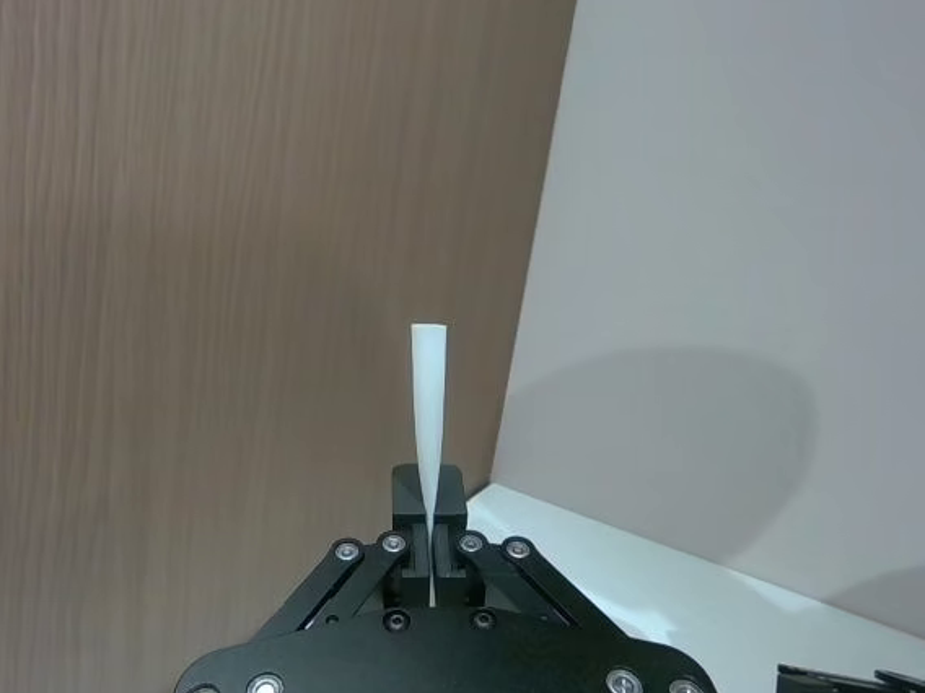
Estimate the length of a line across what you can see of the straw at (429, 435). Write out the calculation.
True size ≈ 5.5 cm
Endpoints: (429, 324), (429, 537)
Apparent size = 537 - 324 = 213 px
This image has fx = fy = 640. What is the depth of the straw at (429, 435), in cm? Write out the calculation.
Distance = focal length × true size / apparent size = 640 × 5.5 / 213 = 16.5 cm
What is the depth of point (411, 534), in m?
0.160
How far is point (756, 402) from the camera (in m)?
0.666
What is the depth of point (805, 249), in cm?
62.6
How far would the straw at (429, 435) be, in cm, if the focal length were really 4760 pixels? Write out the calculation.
Distance = focal length × true size / apparent size = 4760 × 5.5 / 213 = 122.9 cm
